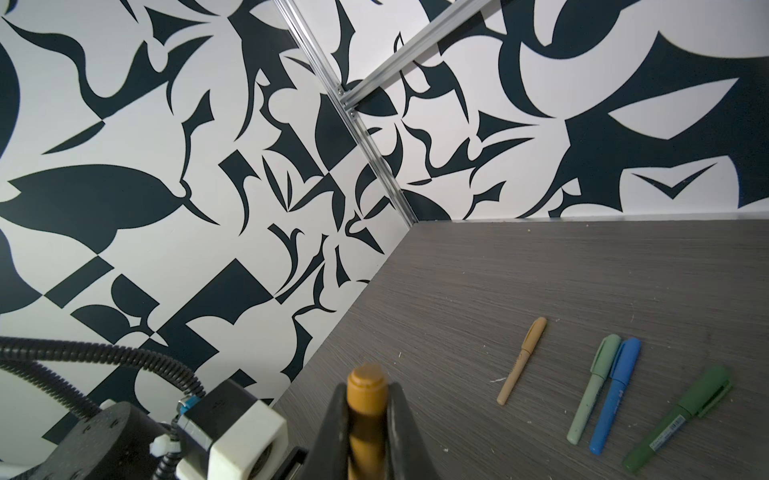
1. Find the depth of the stubby orange-brown cap at 367,381. [centimeters] Round it.
8
